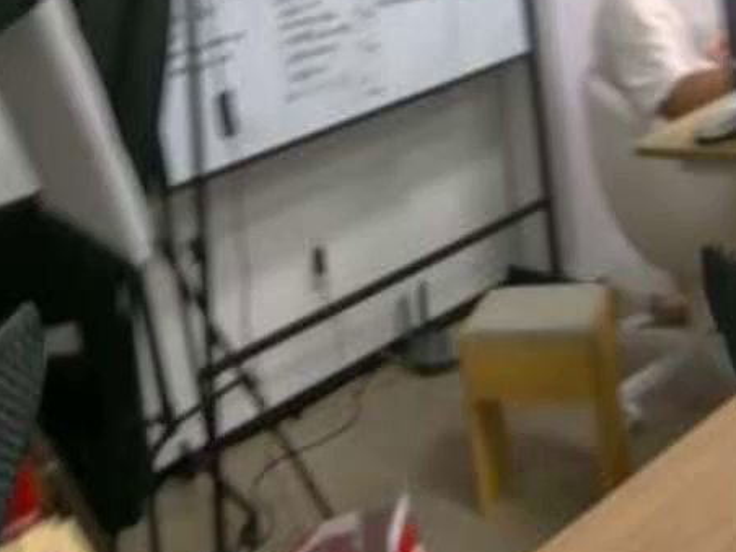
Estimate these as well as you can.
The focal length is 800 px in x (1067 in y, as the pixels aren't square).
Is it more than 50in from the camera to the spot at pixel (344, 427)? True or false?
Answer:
true
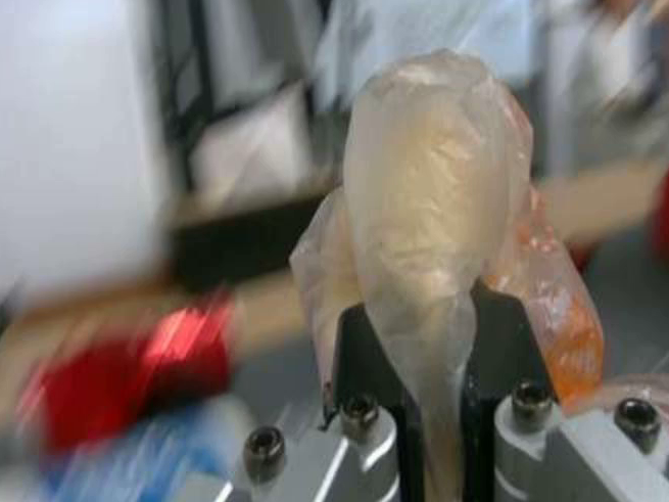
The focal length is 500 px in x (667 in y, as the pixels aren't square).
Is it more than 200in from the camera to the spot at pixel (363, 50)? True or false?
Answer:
false
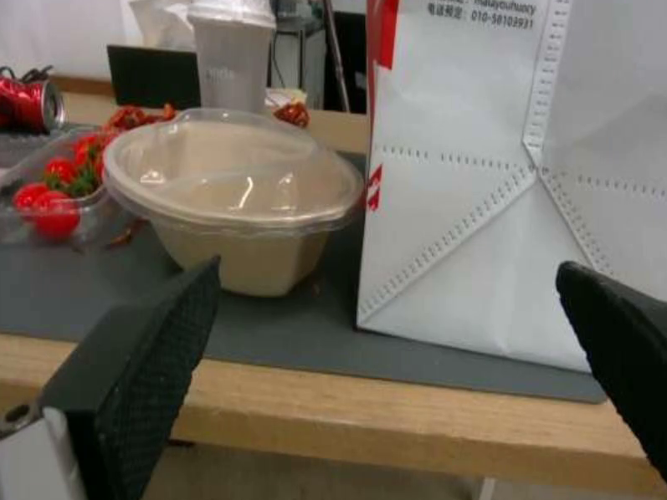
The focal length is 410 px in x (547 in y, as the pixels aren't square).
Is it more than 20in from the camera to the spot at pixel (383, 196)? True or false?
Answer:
false
